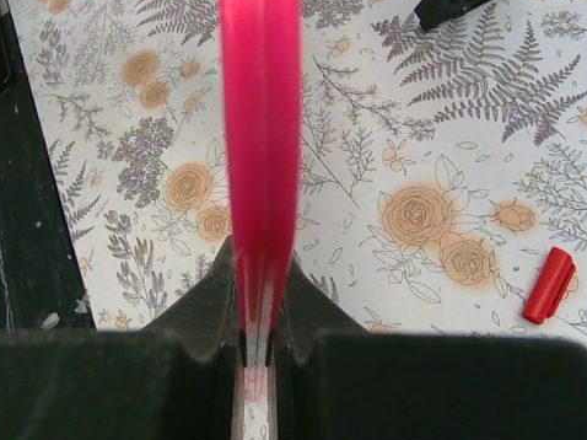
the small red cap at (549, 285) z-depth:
256 mm
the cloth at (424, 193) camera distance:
308 mm
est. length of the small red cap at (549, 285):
42 mm
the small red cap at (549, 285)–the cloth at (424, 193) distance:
87 mm
